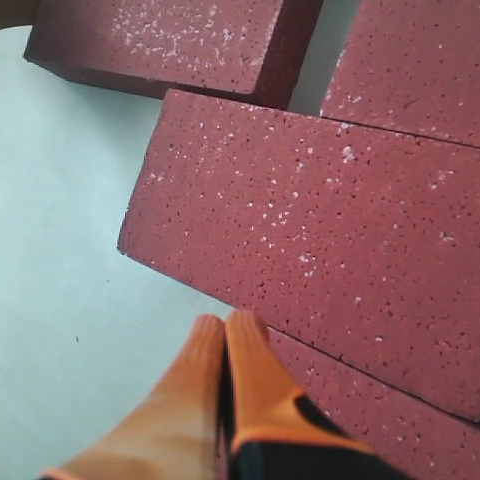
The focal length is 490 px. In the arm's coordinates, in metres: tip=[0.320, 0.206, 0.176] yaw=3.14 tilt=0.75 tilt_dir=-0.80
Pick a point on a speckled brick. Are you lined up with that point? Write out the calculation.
Speckled brick: at (389, 249)
Going straight down, the gripper lands at: (383, 326)
Offset right in the image ≈ 0.004 m
Offset up in the image ≈ 0.037 m
Image right, in the arm's axes = (cos(yaw), sin(yaw)) = (cos(3.14), sin(3.14)) = (-1.000, 0.002)
Image up, in the arm's axes = (-sin(yaw), cos(yaw)) = (-0.002, -1.000)
Move = offset right × image right + offset up × image up = 0.004 × (-1.000, 0.002) + 0.037 × (-0.002, -1.000) = (-0.004, -0.037) m
New position = tip + move = (0.320, 0.206) + (-0.004, -0.037) = (0.316, 0.169) m
Length of the move = √((-0.004)² + (-0.037)²) = 0.037 m
Lined up (within 0.02 m)? 0.037 ≥ 0.02, so no
